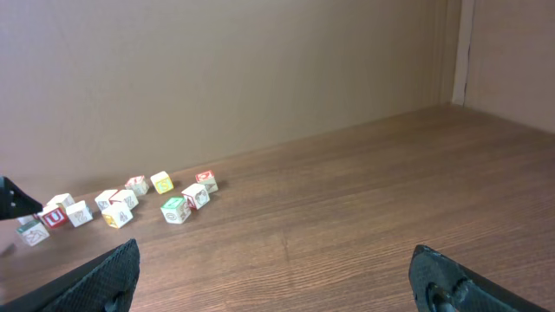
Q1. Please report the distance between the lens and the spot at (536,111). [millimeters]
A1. 489 millimeters

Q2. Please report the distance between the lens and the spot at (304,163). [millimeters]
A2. 533 millimeters

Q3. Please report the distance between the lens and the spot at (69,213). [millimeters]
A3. 484 millimeters

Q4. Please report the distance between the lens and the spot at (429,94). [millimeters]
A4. 644 millimeters

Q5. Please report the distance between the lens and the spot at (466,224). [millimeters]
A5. 325 millimeters

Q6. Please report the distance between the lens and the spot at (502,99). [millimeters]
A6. 543 millimeters

